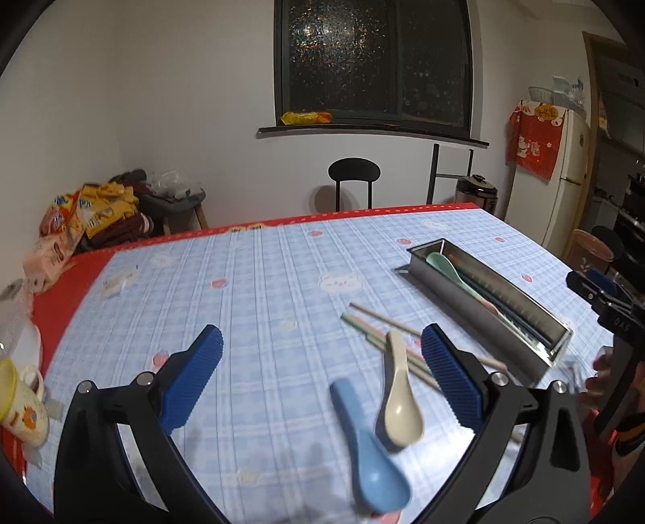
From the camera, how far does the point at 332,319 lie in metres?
0.309

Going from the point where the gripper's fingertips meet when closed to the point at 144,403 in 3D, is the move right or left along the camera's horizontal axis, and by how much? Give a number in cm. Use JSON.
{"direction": "left", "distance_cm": 5.1}

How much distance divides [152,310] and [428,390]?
0.386 meters

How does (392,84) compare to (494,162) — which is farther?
(494,162)

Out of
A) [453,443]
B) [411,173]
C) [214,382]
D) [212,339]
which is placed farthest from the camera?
[411,173]

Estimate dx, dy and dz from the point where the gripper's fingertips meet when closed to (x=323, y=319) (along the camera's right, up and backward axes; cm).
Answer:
(0.1, -4.2, -18.0)

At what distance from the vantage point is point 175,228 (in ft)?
3.512

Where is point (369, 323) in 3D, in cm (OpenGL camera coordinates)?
(5.9, -8.1, -30.0)

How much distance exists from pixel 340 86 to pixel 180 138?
0.888 meters

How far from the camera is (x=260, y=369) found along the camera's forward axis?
243 millimetres

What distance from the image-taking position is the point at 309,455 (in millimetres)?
164

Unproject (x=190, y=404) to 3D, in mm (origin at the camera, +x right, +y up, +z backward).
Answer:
(-47, -52, -68)

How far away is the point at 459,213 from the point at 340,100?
97.6 cm

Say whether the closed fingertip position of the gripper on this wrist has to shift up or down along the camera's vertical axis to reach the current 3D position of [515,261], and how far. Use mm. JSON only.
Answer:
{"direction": "up", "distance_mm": 29}

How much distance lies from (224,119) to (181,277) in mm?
957

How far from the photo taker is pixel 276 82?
1.011 meters

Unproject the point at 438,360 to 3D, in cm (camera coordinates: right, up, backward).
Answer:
(4.8, -4.1, -8.8)

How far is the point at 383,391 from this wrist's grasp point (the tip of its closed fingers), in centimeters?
14.6

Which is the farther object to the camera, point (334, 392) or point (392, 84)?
point (392, 84)

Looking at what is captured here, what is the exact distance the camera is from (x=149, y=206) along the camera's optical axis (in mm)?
787

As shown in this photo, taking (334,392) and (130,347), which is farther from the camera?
(130,347)

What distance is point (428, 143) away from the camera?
1320 millimetres

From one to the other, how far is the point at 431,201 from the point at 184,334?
161.4 centimetres

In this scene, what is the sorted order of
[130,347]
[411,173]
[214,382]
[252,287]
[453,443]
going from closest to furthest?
[453,443] → [214,382] → [130,347] → [252,287] → [411,173]

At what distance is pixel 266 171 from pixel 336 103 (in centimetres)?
55.4

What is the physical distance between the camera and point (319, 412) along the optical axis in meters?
0.202

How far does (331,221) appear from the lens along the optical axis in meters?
0.565
